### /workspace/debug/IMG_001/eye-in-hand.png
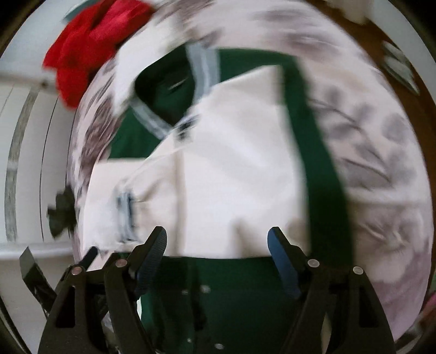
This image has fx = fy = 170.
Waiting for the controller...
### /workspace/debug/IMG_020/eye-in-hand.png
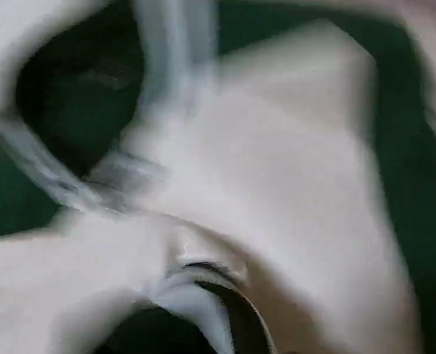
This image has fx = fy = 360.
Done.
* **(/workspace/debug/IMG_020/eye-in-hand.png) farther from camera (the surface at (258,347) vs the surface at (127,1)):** the surface at (127,1)
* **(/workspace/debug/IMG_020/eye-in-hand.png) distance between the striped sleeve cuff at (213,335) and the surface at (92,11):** 0.224 m
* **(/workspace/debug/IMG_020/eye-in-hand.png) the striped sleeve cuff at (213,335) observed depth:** 0.121 m
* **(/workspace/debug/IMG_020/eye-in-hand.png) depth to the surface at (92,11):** 0.228 m
